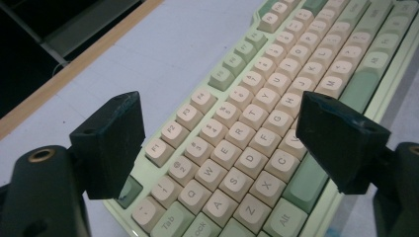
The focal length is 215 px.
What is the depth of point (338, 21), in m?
0.201
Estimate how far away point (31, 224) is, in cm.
4.7
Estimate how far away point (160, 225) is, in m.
0.138
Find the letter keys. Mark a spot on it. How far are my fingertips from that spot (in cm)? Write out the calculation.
Where the fingertips would meet: pixel (219, 109), depth ≈ 10.8 cm
Letter keys: pixel (232, 148), depth ≈ 15.6 cm
Forward = object depth - fingertip depth = 15.6 - 10.8 = 4.8 cm
Right of the fingertips ≈ 1.2 cm
Down from the fingertips ≈ 2.6 cm
Distance = √(forward² + right² + down²) = √(4.8² + 1.2² + 2.6²) = 5.6 cm
